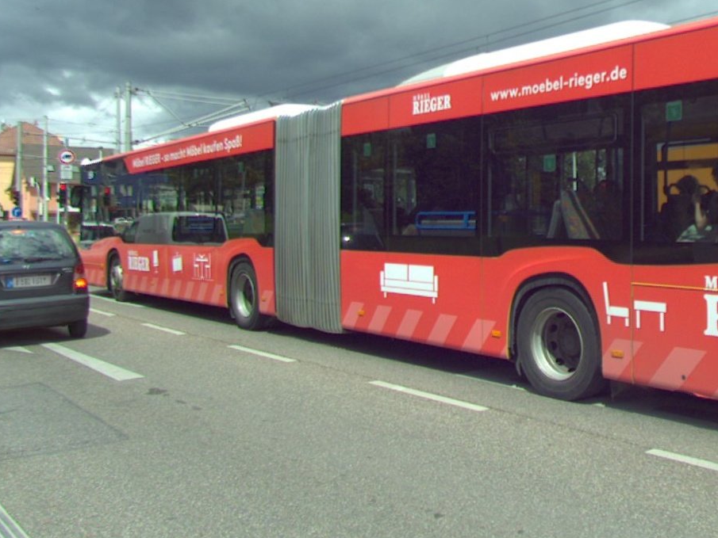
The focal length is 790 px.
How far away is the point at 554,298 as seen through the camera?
248 inches

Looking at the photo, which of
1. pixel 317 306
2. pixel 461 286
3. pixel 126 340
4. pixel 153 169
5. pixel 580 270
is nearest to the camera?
pixel 580 270

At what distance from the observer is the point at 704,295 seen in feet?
16.6

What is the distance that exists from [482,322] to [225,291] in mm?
5675

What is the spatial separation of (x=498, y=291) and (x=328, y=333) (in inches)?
120

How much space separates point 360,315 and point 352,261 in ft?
1.94

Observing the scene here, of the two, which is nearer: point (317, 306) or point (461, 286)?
point (461, 286)

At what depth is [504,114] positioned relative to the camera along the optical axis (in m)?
6.82

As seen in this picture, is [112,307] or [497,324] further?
[112,307]

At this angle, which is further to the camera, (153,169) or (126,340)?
(153,169)

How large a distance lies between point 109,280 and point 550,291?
39.1ft

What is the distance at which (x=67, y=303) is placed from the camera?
10.9 metres

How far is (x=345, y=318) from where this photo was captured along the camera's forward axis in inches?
355

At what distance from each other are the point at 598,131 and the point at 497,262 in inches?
105

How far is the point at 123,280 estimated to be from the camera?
1571 cm

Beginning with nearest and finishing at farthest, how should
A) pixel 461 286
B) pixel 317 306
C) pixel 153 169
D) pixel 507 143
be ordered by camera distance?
pixel 461 286 < pixel 507 143 < pixel 317 306 < pixel 153 169

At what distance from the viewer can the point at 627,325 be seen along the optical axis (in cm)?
560

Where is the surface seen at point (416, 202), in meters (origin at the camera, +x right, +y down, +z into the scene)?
(0.87, -0.96, 11.81)

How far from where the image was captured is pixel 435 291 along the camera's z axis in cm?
755

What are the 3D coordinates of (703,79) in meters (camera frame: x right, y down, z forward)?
(2.34, -1.25, 5.06)

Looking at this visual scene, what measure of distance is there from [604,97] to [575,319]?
1685 millimetres

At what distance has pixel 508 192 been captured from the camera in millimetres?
10169

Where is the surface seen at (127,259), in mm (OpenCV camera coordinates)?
(-4163, -196, 15459)
